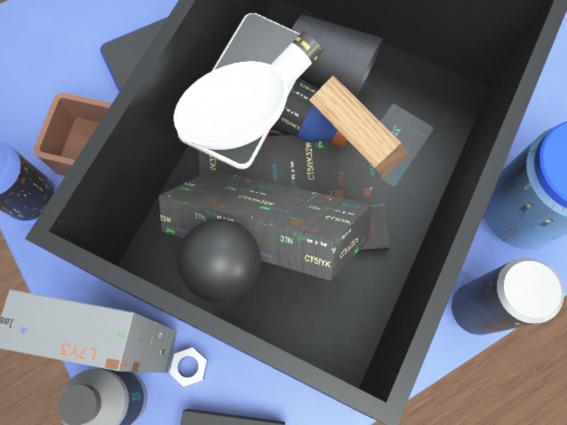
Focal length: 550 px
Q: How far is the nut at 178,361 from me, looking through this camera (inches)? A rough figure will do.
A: 21 inches.
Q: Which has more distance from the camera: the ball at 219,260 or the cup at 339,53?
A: The cup.
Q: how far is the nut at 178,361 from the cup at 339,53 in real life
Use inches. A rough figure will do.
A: 13 inches.
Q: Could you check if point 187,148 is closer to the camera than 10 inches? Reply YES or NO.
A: NO.
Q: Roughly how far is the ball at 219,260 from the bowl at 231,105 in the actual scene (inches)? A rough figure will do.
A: 6 inches.
